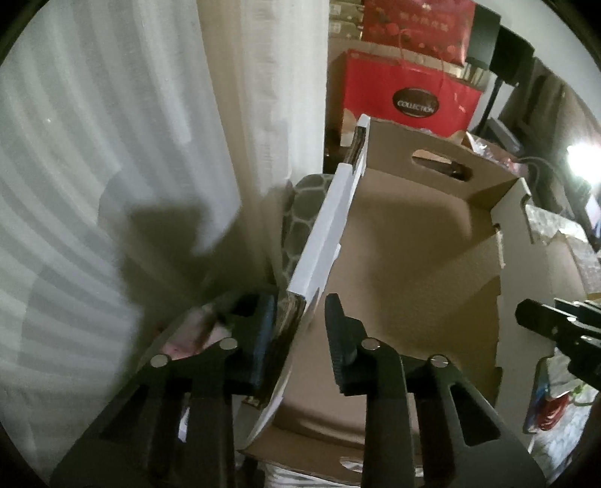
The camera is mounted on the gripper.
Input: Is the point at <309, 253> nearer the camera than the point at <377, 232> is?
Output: Yep
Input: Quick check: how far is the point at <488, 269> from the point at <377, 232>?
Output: 12.0 cm
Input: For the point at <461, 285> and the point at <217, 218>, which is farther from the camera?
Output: The point at <217, 218>
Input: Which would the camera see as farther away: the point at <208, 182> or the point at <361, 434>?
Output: The point at <208, 182>
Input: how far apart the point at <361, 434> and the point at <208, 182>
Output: 24.9 cm
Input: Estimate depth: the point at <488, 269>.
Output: 16.4 cm
